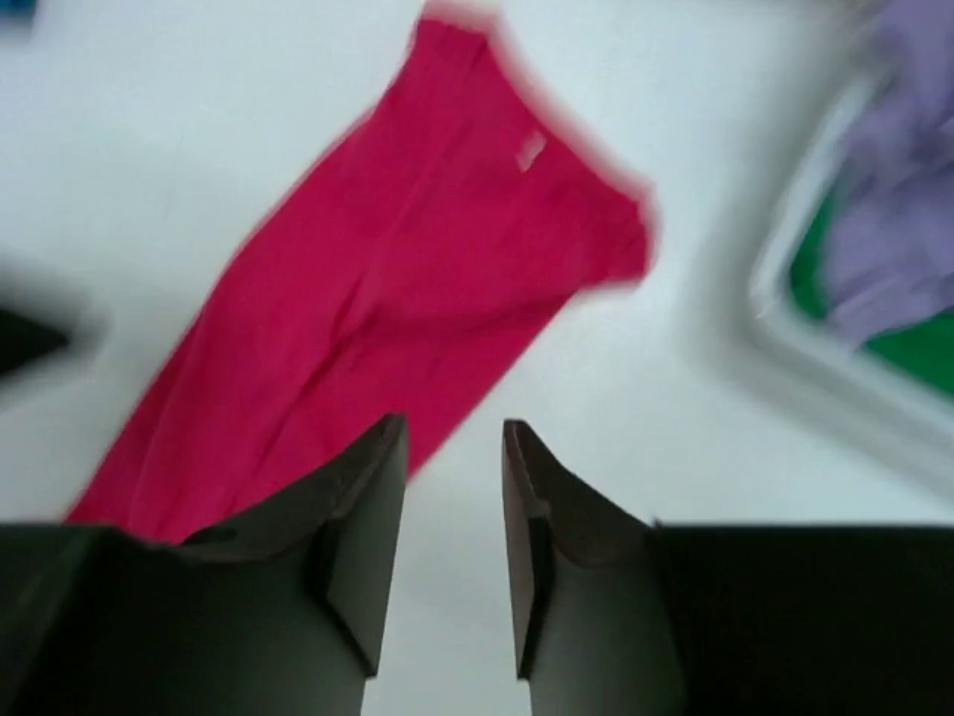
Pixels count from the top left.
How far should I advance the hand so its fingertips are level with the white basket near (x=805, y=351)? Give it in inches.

Around 6.5 in

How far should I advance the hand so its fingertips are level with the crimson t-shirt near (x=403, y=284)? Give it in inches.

Around 9.5 in

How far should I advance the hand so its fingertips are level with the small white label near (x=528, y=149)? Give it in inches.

Around 12.5 in

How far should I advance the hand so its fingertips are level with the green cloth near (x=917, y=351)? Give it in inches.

Around 6.8 in

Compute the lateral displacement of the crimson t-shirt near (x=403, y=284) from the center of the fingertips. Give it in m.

0.051 m to the left

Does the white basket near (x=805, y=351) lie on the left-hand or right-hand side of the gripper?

Right

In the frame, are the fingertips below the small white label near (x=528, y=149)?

Yes

